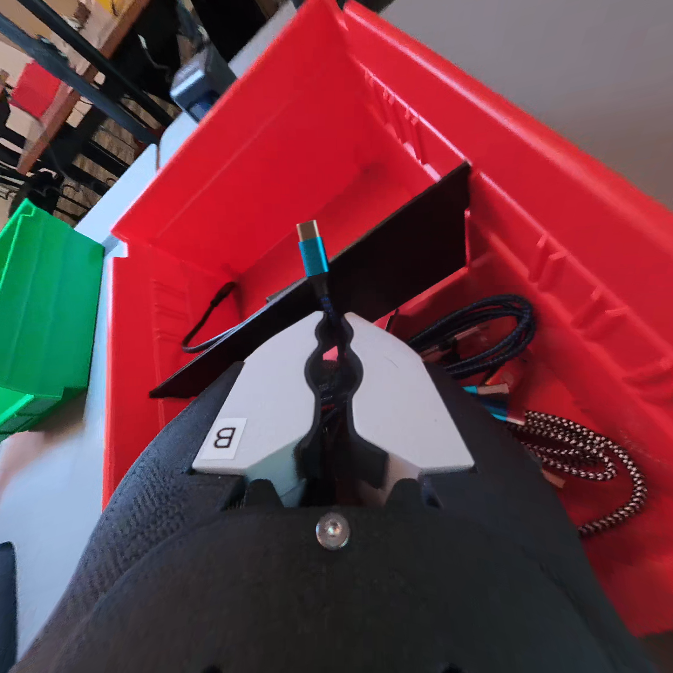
What's the distance from my viewpoint to the surface at (374,352)? (in meters)
Answer:
0.107
How far does the surface at (68,464) lie from the point of view of this shot? (in meters)
Answer:
0.348
quick q: the surface at (274,439) under 0.03 m from the cam?
Answer:
no
Give an estimate of the distance between the surface at (68,464) and the surface at (61,437). (in meters)
Answer:
0.053
Which is the more faraway one, the surface at (648,456) or the surface at (300,47)?
Answer:
surface at (300,47)
